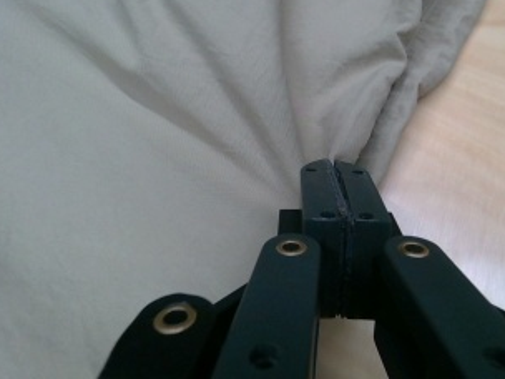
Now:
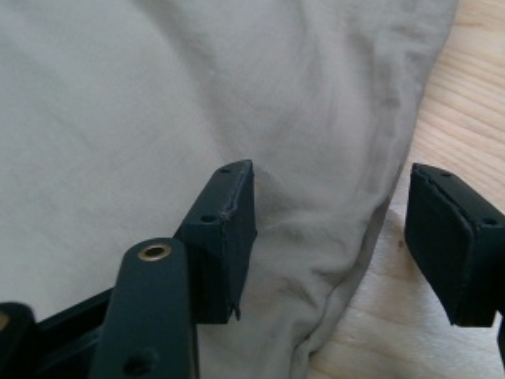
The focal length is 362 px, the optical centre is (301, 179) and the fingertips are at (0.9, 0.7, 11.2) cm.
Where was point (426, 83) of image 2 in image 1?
[445, 81]
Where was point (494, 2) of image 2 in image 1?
out of view
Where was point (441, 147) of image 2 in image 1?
[463, 137]
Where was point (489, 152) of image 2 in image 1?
out of view
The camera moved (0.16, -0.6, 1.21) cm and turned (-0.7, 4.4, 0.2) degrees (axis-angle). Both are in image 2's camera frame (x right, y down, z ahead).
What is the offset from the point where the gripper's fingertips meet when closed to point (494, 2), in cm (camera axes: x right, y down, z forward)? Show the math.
In image 1: out of view, so can't triangulate
Depth ~ 16.2 cm
Right of the camera = (x - centre x) * depth / focal length = (494 - 301) * 16.2 / 362 = 8.6 cm
Down from the camera = (y - centre y) * depth / focal length = (2 - 179) * 16.2 / 362 = -7.9 cm
From the fingertips = (right, down, depth) - fingertips = (8.6, -7.9, 16.2) - (0.9, 0.7, 11.2) = (7.7, -8.6, 5.0) cm
Between the fingers? no
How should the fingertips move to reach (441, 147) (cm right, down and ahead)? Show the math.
In image 1: (463, 137)
Lens distortion: small, but there's too little parallax to triangulate reliably
Depth ~ 12.6 cm
Right of the camera = (x - centre x) * depth / focal length = (441 - 301) * 12.6 / 362 = 4.9 cm
Down from the camera = (y - centre y) * depth / focal length = (147 - 179) * 12.6 / 362 = -1.1 cm
From the fingertips = (right, down, depth) - fingertips = (4.9, -1.1, 12.6) - (0.9, 0.7, 11.2) = (4.0, -1.8, 1.4) cm
Between the fingers? no
